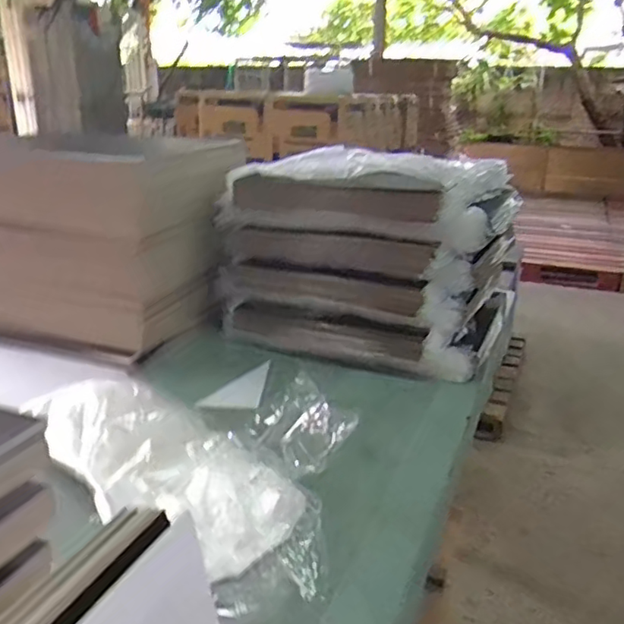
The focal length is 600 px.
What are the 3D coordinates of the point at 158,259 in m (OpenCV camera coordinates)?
(-0.317, -0.109, 1.240)

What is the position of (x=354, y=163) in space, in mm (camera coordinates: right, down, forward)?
(73, -254, 1030)

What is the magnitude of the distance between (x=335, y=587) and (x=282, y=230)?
68.2 cm

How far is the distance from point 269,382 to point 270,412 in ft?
0.450

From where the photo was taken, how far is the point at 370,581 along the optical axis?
629 mm

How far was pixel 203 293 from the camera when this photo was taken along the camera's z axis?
124.2cm

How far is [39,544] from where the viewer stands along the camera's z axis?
580 millimetres

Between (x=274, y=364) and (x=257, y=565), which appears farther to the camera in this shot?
(x=274, y=364)

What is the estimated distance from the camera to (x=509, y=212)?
1.132 meters

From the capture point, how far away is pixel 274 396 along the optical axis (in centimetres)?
94.2

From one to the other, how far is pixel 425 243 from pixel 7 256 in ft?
2.871

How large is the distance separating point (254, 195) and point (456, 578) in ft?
4.172

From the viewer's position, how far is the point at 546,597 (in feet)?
6.016

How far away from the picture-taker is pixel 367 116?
280.5 cm

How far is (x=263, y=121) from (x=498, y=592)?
1.904 m

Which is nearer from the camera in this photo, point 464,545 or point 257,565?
point 257,565

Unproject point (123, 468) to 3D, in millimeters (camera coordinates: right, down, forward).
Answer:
(-220, 183, 701)

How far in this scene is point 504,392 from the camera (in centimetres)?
280.1

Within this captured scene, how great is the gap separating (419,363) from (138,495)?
1.809ft

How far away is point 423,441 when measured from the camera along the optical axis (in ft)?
3.142

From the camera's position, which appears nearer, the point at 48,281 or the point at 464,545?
the point at 48,281

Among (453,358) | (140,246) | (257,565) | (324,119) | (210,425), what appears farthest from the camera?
(324,119)

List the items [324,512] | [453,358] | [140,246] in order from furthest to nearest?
1. [140,246]
2. [453,358]
3. [324,512]
